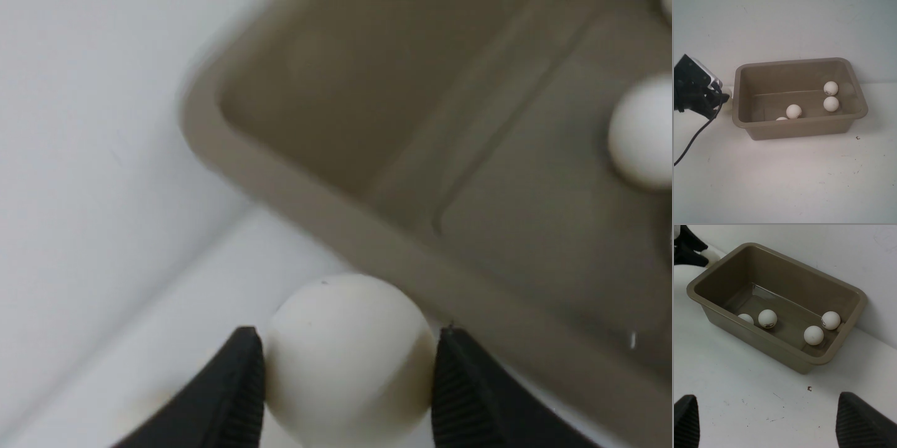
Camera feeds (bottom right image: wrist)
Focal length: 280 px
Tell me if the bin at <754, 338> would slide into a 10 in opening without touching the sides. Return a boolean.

True

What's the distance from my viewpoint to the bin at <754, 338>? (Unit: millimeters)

531 mm.

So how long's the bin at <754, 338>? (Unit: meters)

0.306 m.

